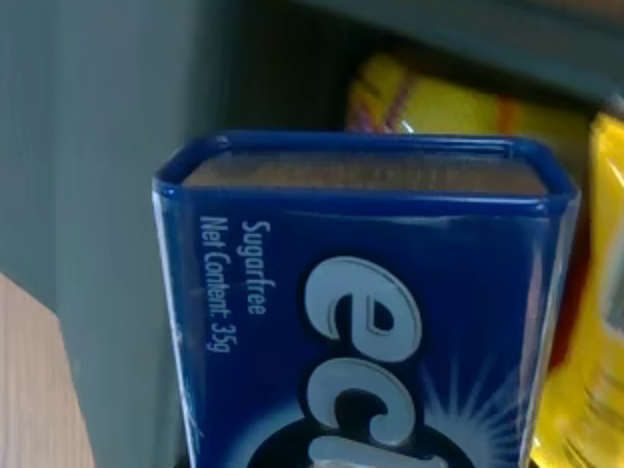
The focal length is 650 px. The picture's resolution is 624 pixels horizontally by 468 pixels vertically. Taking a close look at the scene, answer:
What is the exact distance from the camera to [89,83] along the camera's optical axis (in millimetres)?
274

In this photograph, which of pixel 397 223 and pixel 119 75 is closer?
pixel 397 223

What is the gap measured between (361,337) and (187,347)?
0.058 feet

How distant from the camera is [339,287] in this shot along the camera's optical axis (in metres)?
0.061

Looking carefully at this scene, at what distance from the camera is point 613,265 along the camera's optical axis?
0.088m

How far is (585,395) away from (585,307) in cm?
1.6

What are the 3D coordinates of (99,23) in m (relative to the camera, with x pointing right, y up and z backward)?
(-0.083, 0.082, -0.261)

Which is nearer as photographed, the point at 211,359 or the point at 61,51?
the point at 211,359

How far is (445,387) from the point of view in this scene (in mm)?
63

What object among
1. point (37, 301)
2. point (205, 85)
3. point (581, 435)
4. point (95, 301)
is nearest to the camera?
point (581, 435)

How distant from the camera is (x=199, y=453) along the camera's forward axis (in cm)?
7.0

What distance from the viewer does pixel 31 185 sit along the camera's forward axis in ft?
1.060

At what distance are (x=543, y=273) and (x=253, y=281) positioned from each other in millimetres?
27

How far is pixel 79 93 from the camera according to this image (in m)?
0.280

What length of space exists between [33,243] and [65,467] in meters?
0.141

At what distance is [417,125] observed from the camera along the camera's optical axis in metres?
0.122

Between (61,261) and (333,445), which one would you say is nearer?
(333,445)

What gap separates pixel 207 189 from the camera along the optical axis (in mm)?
61

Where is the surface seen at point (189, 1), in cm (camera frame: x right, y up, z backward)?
(-4.2, 8.0, -23.0)

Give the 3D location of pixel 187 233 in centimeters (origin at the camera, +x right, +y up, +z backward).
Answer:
(-1.2, 0.0, -6.2)

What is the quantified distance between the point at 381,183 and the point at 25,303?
1.124 feet

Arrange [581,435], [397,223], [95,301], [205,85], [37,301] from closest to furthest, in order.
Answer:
1. [397,223]
2. [581,435]
3. [205,85]
4. [95,301]
5. [37,301]
